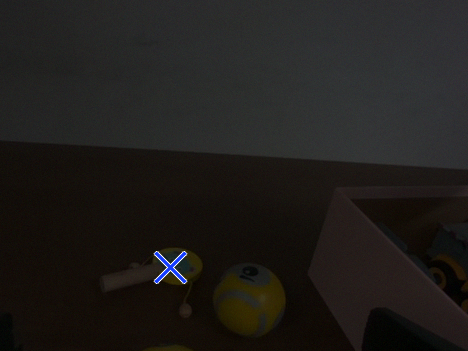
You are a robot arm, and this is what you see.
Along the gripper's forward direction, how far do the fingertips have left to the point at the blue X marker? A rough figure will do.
Approximately 22 cm.
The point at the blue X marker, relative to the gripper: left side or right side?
Going by the photo, left.
